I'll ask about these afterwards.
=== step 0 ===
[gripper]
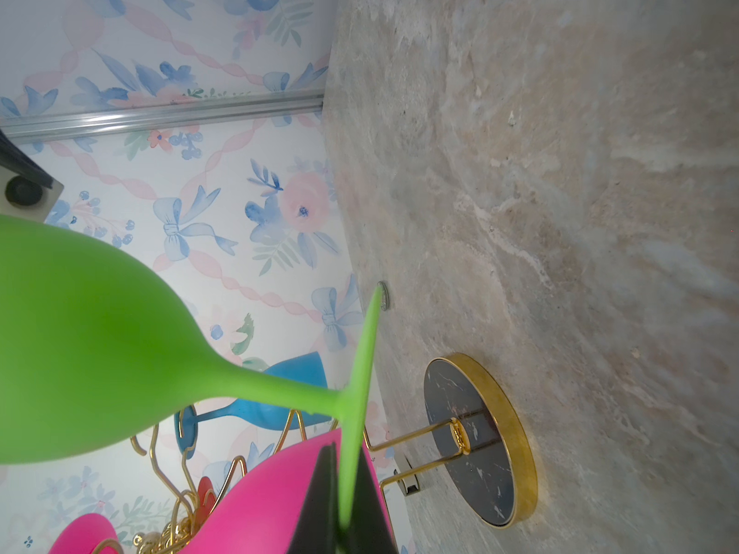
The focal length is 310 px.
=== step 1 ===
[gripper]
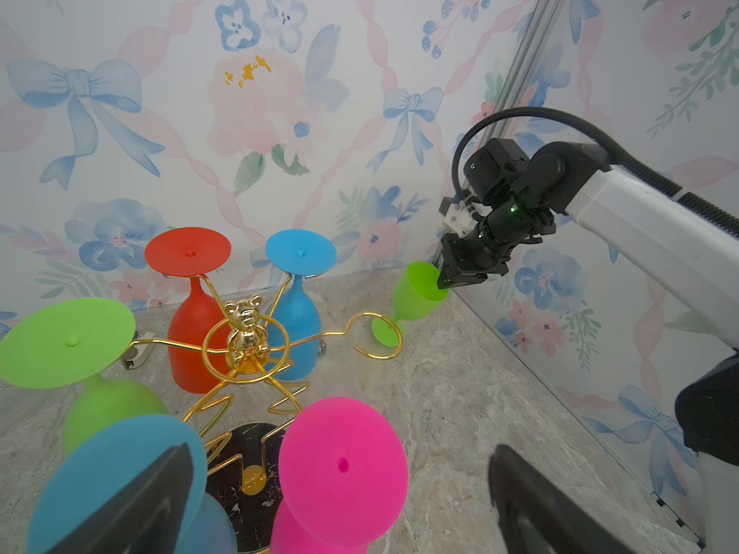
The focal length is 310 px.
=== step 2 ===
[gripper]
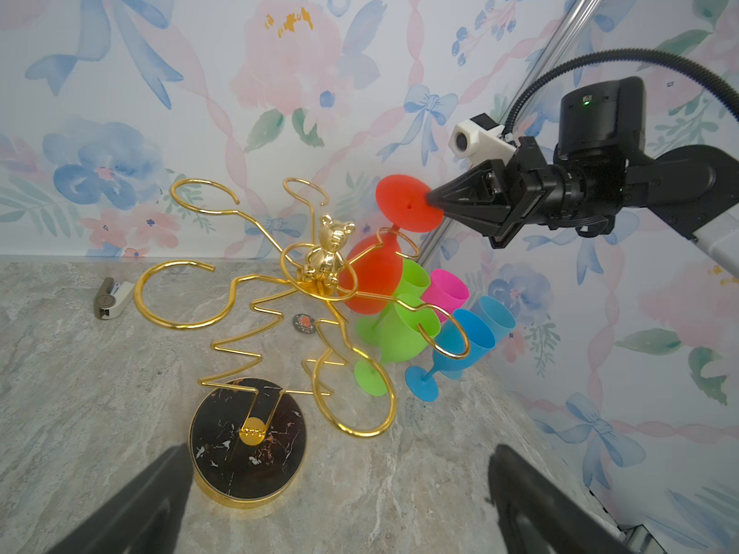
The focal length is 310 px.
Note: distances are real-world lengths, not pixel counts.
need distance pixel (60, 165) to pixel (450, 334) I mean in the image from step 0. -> 87.7cm
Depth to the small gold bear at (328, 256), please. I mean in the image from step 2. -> 23.9cm
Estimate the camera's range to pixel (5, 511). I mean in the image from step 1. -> 32.5cm
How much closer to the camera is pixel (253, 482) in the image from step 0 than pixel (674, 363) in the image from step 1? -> 41.0cm
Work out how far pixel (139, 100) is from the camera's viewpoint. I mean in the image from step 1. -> 43.1cm
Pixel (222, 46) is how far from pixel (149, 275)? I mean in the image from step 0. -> 70.7cm
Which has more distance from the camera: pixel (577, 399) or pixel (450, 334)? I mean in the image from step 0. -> pixel (450, 334)
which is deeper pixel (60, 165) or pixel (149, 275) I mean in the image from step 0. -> pixel (60, 165)
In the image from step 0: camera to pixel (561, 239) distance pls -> 20.9cm
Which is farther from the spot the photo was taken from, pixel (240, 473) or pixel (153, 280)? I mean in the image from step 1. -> pixel (153, 280)
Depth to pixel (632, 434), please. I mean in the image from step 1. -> 64.7cm
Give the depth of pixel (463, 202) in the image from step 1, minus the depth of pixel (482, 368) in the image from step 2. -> -25.9cm
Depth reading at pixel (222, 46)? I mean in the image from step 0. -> 59.7cm
